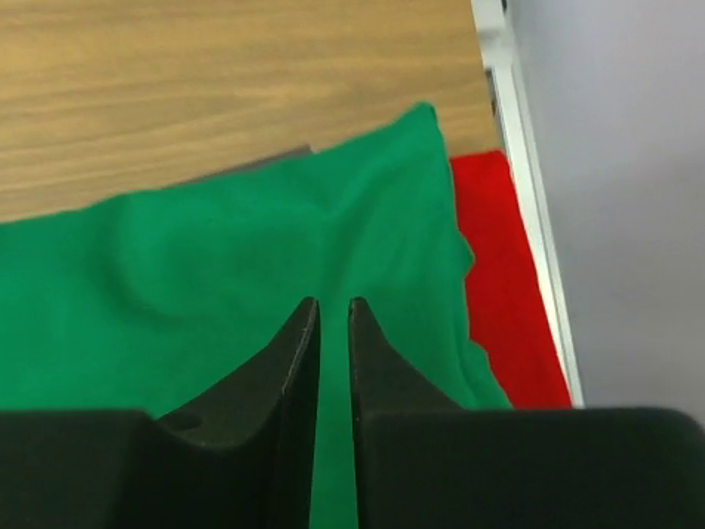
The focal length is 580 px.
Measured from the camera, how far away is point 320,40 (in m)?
0.25

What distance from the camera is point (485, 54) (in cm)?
27.1

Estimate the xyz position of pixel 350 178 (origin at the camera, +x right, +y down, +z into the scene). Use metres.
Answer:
(-0.001, -0.032, 0.216)

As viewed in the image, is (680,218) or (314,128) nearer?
(680,218)

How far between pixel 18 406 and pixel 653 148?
24.3 centimetres

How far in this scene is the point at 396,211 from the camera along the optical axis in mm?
215

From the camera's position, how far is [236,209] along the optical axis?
0.682ft

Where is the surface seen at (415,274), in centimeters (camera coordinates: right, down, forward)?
(2.3, 0.4, 20.9)

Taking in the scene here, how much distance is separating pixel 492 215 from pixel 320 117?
8.3 centimetres

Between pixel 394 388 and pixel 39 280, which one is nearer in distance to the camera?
pixel 394 388

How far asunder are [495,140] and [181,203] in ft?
0.45

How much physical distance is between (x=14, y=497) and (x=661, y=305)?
24.4 cm

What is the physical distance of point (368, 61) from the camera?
0.820 ft

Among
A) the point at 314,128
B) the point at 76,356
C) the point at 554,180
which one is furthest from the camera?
the point at 554,180

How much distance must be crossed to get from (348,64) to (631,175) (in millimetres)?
128

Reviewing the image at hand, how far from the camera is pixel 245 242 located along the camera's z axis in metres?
0.21

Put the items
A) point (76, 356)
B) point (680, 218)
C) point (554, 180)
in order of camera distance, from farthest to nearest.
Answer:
point (554, 180)
point (680, 218)
point (76, 356)

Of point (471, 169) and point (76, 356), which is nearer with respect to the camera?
point (76, 356)

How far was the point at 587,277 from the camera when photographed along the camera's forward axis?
0.27 meters

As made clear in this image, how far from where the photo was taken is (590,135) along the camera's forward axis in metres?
0.26

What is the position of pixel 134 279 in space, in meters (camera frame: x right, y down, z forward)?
(-0.074, 0.005, 0.198)

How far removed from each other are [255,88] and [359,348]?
16.6 cm

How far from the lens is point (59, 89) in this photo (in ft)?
0.76
